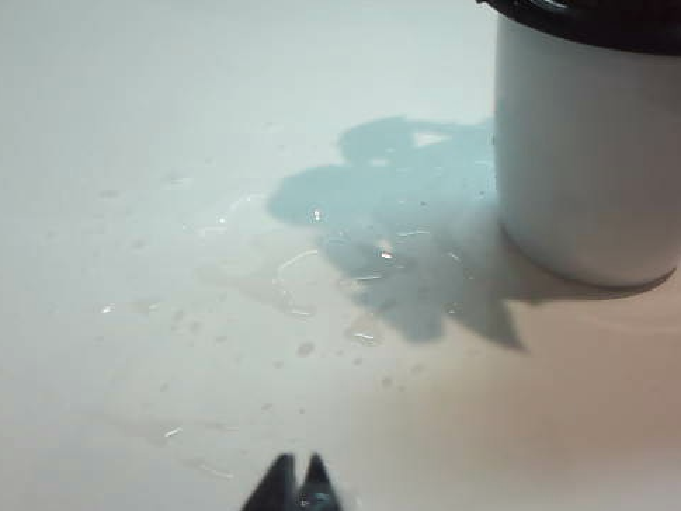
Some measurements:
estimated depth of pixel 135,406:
9.7 inches.
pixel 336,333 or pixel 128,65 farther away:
Pixel 128,65.
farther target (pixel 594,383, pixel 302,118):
Pixel 302,118.
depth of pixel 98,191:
13.7 inches.
